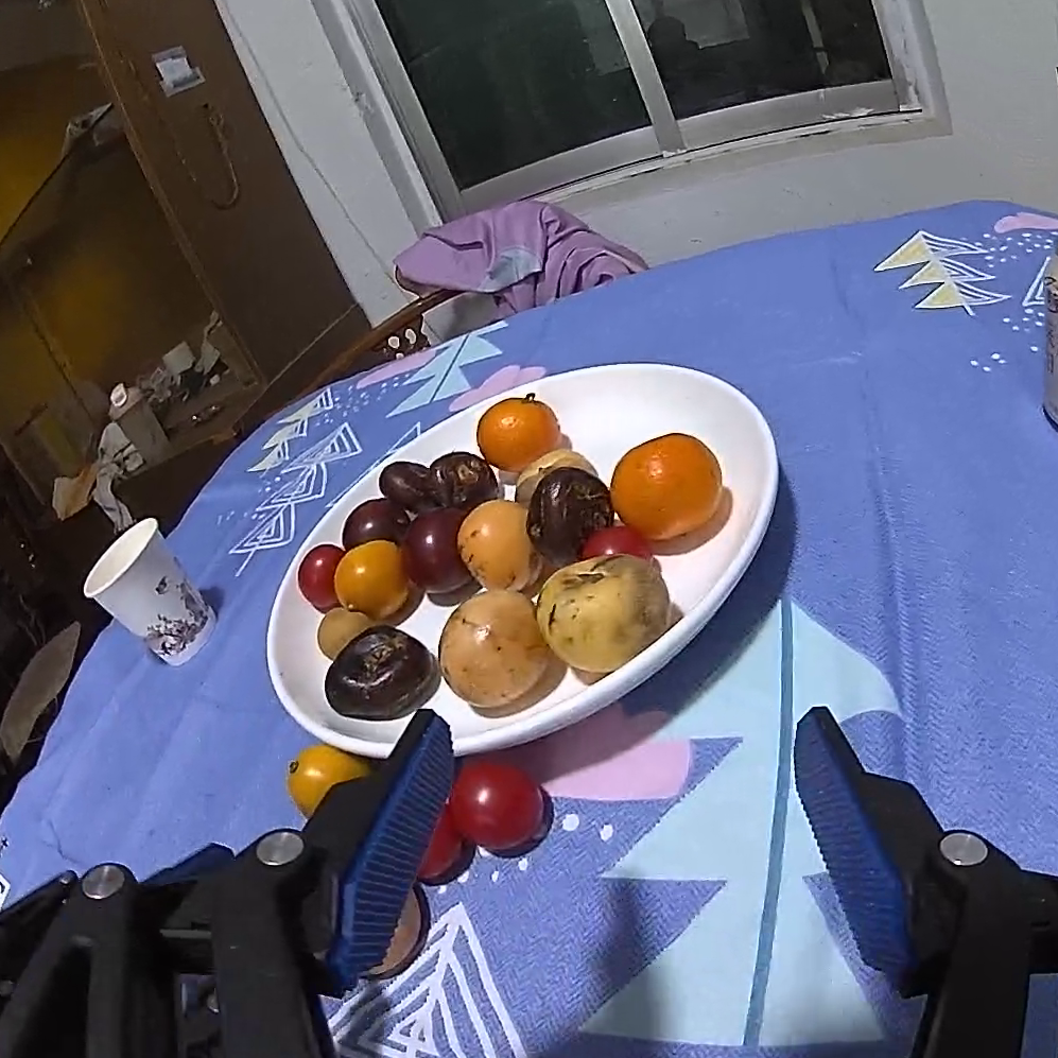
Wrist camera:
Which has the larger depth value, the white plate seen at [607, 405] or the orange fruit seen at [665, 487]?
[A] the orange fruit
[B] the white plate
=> B
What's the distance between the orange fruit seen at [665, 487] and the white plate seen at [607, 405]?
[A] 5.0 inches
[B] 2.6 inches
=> A
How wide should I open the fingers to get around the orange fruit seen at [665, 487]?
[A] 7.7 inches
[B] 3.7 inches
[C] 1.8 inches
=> C
